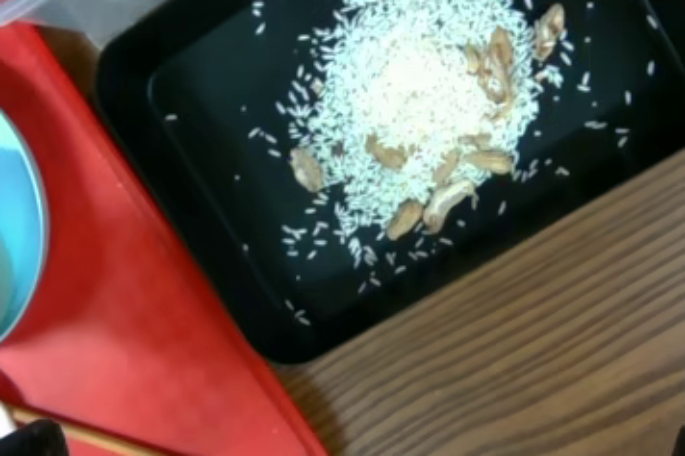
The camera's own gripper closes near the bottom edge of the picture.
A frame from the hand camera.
Do we move right or left to line up with the black tray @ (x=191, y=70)?
Left.
How far does the hand need to go straight ahead to be even with the black tray?
27.2 cm.
